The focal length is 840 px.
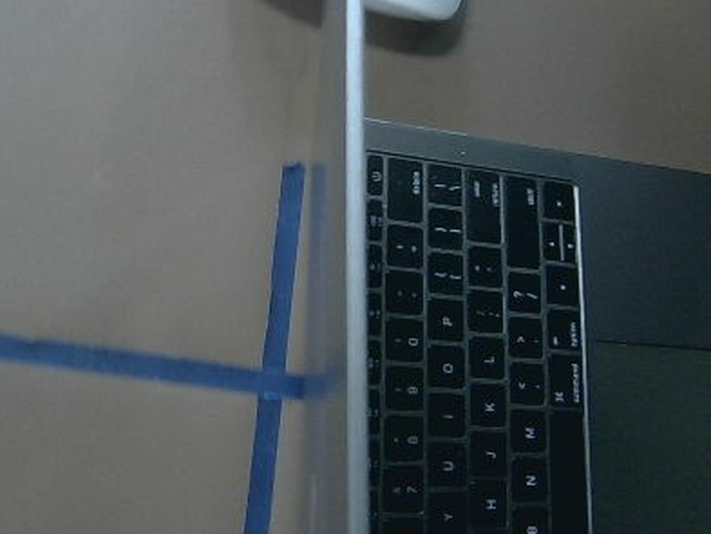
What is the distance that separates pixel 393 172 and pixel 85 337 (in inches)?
5.46

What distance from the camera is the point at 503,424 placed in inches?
13.49

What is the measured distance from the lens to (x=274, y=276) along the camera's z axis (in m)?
0.331

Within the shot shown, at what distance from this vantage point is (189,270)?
319mm

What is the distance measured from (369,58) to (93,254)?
14.6 centimetres

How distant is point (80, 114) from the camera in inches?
12.38

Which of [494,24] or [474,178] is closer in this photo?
[474,178]

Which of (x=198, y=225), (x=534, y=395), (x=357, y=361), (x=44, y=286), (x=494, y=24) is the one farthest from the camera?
(x=494, y=24)

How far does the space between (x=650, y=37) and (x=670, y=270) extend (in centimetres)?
11.9

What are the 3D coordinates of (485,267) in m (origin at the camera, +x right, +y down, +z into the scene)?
(0.053, 0.000, 0.354)

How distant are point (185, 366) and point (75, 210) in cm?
7.2

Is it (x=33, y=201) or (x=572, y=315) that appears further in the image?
(x=572, y=315)

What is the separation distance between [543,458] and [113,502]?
168mm

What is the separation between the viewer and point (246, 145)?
33.7 cm

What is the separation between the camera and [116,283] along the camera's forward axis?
308 millimetres

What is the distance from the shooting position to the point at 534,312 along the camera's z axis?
358 millimetres

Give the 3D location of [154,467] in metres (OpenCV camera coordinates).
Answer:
(-0.073, 0.073, 0.302)

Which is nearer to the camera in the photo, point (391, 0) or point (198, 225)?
point (198, 225)

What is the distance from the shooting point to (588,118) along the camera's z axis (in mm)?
401

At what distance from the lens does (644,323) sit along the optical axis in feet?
1.246

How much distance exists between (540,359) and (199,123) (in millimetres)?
168

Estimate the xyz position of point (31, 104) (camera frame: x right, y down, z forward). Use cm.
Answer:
(-12.3, -6.2, 30.8)

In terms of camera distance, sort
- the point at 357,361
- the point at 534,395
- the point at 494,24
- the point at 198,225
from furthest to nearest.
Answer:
the point at 494,24
the point at 534,395
the point at 198,225
the point at 357,361
